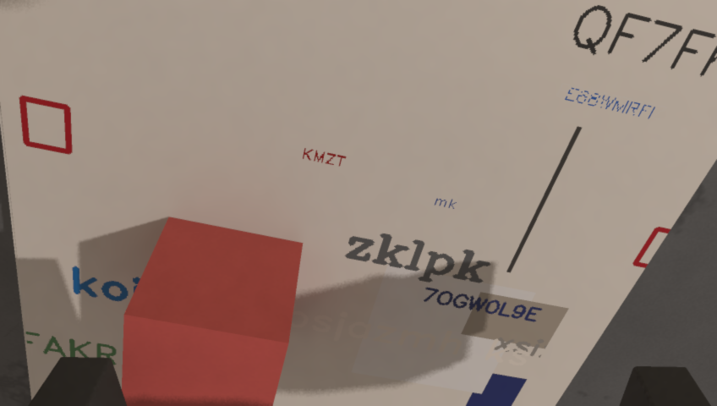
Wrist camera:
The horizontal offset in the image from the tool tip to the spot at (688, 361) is 3.7 in right.
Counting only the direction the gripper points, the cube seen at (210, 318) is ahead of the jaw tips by 0.4 in.
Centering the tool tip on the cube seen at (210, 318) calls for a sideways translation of 1.1 in left.
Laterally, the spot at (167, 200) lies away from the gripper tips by 1.7 in left.
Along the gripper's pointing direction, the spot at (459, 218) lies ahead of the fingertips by 1.5 in.
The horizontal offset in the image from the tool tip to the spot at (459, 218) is 0.7 in right.
